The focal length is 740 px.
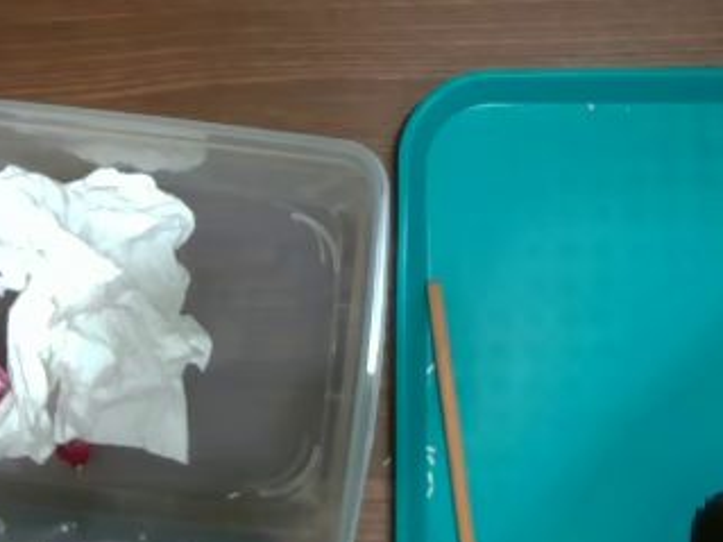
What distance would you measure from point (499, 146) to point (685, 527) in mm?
217

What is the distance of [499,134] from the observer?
394 millimetres

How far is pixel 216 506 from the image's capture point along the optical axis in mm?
379

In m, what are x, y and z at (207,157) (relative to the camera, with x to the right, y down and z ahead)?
(-0.069, -0.051, 0.329)

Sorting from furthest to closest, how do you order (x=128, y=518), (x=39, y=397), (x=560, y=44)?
1. (x=560, y=44)
2. (x=128, y=518)
3. (x=39, y=397)

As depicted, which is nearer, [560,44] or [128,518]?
[128,518]

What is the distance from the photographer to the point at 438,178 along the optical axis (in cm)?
39.3

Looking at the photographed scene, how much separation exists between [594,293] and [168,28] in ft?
0.895

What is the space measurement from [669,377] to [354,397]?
0.183 metres

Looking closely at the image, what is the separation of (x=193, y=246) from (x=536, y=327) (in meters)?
0.185

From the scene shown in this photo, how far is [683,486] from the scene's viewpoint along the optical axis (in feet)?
1.239

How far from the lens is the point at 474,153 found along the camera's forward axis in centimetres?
39.3

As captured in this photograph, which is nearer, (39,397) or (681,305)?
(39,397)

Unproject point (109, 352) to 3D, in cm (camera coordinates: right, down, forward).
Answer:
(-11.1, 3.6, 32.4)

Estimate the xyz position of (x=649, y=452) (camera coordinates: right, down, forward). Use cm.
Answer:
(14.7, 9.2, 37.9)

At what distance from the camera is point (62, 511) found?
374mm

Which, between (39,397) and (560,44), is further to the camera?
(560,44)

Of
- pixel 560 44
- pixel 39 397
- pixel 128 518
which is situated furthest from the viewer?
pixel 560 44

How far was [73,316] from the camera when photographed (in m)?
0.322

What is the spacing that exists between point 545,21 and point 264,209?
0.184 meters

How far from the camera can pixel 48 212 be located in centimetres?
33.4

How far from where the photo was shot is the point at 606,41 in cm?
40.0

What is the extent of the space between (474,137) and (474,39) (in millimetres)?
56
